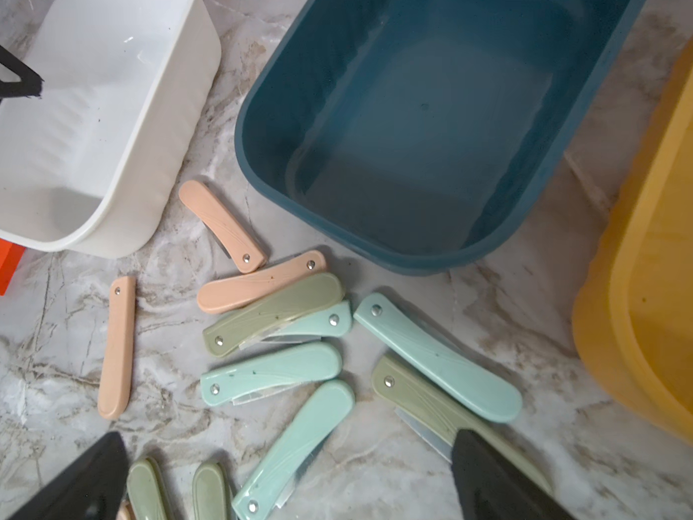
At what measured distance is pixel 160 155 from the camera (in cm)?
23.8

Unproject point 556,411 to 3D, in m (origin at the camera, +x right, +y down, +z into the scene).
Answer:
(0.107, 0.074, 0.197)

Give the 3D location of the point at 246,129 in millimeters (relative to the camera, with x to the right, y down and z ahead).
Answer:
(-62, -74, 196)

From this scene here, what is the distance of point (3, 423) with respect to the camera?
23.5cm

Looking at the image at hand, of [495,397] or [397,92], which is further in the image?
[397,92]

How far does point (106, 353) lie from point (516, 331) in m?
0.28

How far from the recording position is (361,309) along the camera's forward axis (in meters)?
0.21

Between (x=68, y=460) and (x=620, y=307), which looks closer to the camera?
(x=620, y=307)

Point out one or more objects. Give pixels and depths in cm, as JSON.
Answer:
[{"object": "sage knife", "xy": [414, 400], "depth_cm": 19.7}, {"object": "mint knife", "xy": [297, 447], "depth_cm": 19.8}]

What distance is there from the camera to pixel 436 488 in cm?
19.4

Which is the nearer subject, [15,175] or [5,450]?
[5,450]

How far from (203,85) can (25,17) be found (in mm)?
356

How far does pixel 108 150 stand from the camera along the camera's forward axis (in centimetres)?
29.3

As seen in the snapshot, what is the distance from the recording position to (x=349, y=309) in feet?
0.71

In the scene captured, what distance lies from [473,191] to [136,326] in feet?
0.85

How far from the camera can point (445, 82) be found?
0.25 meters

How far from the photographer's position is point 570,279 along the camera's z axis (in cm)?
21.3

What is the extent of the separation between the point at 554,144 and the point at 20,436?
1.315 feet
